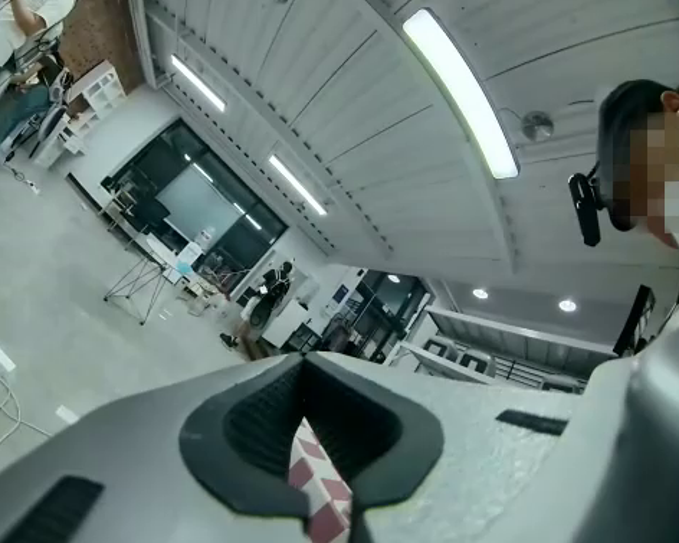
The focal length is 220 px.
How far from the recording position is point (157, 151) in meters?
2.856

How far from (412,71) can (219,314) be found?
4366mm

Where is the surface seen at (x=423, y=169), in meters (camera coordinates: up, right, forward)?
(1.044, 0.913, 2.118)

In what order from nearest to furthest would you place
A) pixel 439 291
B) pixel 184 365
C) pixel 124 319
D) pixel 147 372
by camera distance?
pixel 147 372 → pixel 124 319 → pixel 184 365 → pixel 439 291

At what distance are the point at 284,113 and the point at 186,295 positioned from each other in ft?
11.505

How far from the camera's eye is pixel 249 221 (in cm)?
411.5

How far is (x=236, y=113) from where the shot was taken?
2.819 m

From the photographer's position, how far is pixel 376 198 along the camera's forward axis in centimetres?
296.6

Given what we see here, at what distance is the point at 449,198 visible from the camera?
223.9 centimetres

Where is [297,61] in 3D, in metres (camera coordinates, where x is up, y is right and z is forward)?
(2.171, -0.349, 1.630)

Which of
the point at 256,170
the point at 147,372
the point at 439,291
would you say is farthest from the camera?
the point at 439,291

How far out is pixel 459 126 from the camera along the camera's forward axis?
1332mm

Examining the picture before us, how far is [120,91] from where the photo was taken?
1884 mm

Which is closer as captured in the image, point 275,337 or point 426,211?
point 426,211

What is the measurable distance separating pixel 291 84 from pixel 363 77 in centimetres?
95.9

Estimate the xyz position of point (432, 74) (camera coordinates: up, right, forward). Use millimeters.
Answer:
(1273, 682, 1093)

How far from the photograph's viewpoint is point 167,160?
9.885 feet

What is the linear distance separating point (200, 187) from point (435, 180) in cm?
401.6

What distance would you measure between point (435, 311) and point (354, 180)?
6.448ft

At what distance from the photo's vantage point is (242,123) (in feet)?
9.848

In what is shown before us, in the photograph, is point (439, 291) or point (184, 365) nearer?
point (184, 365)

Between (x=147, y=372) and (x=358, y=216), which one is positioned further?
(x=358, y=216)

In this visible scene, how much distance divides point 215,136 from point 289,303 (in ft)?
12.459
